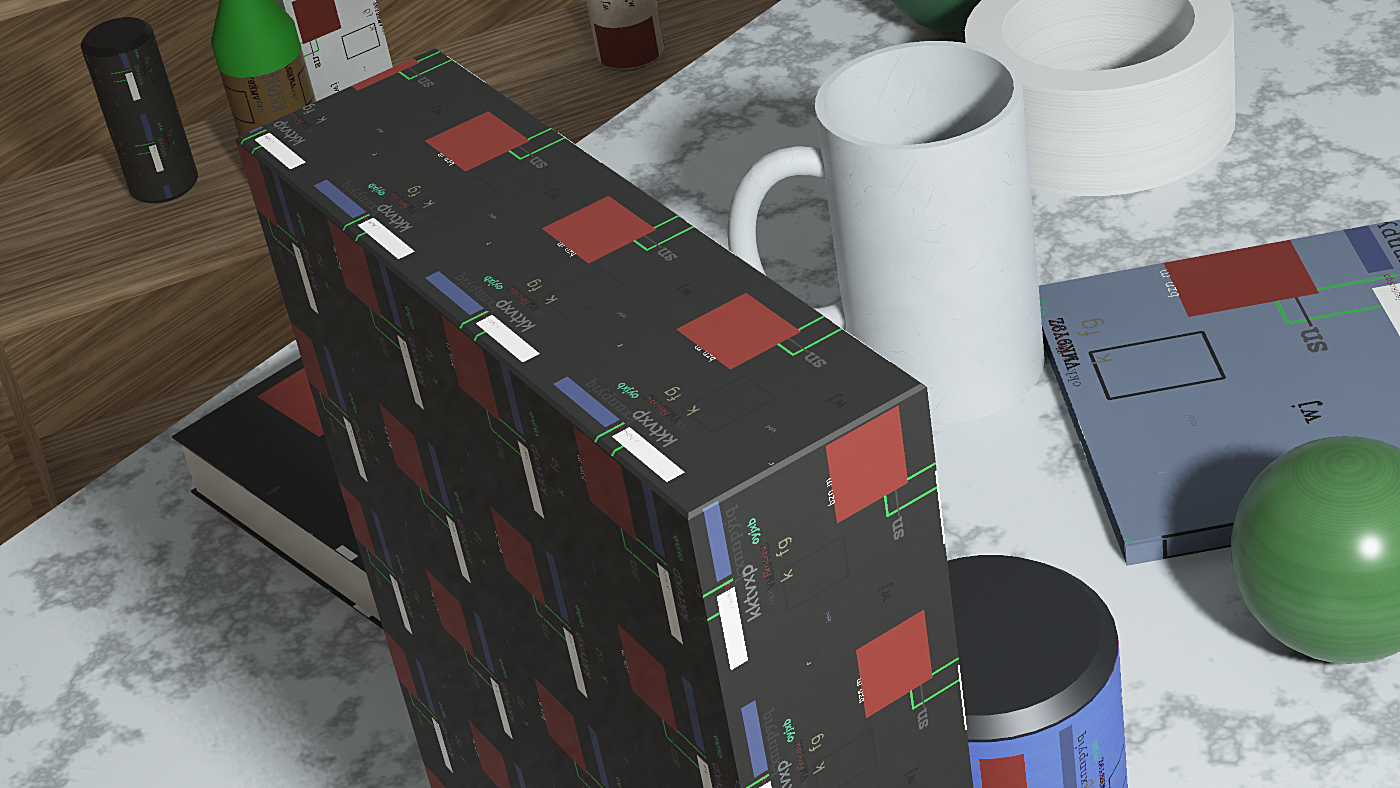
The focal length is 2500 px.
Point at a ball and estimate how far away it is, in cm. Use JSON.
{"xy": [1324, 549], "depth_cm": 72.1}
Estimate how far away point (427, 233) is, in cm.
53.4
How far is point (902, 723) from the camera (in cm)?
50.8
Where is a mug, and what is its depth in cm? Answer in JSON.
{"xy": [925, 219], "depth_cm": 83.2}
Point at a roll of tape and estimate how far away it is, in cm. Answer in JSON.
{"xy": [1119, 107], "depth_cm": 95.8}
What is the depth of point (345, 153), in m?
0.57
